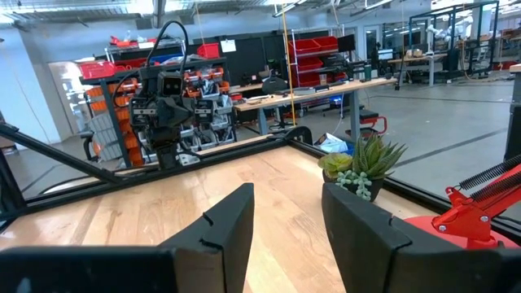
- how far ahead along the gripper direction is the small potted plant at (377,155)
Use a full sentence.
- The along-axis distance from the fingertips to the small potted plant at (377,155) works out to 11.0 inches.
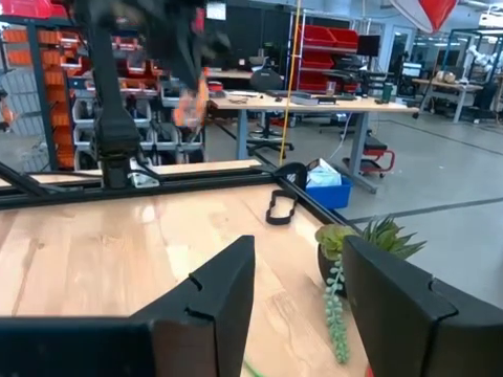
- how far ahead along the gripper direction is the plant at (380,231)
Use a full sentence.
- The along-axis distance from the fingertips to the plant at (380,231) works out to 11.4 inches.
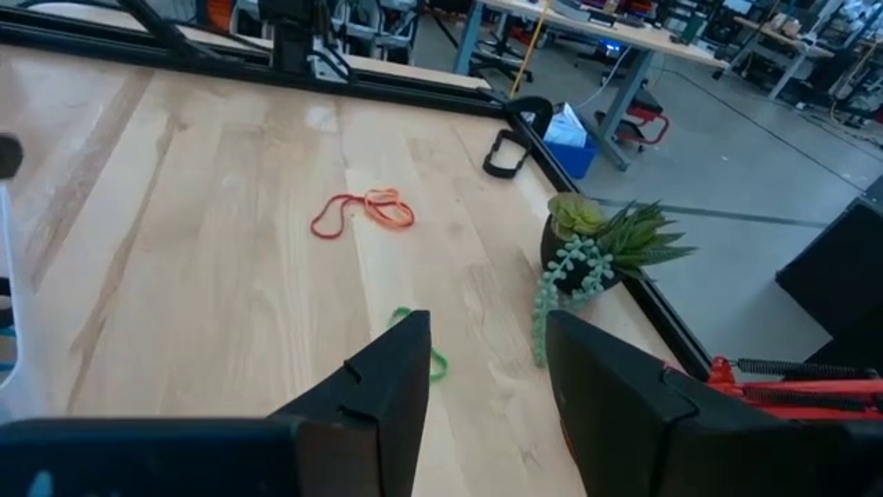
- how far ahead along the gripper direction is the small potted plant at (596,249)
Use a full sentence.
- The along-axis distance from the fingertips to the small potted plant at (596,249) works out to 11.8 inches.
